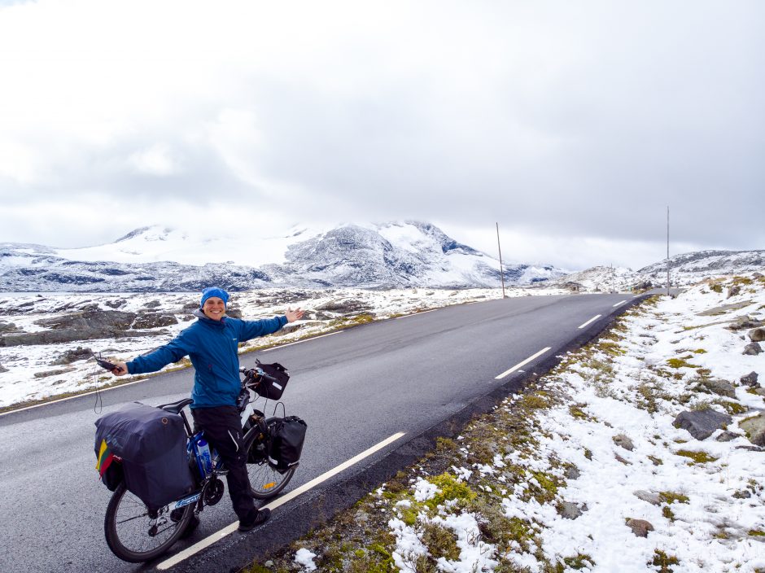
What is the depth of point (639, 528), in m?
5.215
